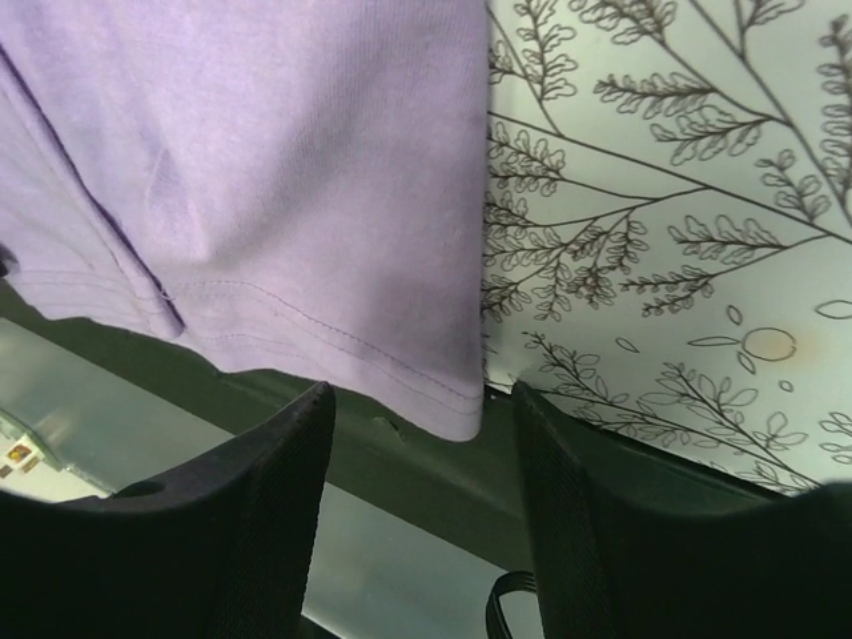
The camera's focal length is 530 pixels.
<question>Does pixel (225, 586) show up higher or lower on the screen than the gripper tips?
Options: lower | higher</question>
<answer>lower</answer>
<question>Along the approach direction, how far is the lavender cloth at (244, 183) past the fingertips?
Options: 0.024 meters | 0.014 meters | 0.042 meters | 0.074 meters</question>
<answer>0.024 meters</answer>
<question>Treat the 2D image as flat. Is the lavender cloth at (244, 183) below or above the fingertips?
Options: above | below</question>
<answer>above</answer>
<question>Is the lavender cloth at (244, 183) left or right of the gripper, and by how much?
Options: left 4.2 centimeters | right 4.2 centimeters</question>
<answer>left 4.2 centimeters</answer>
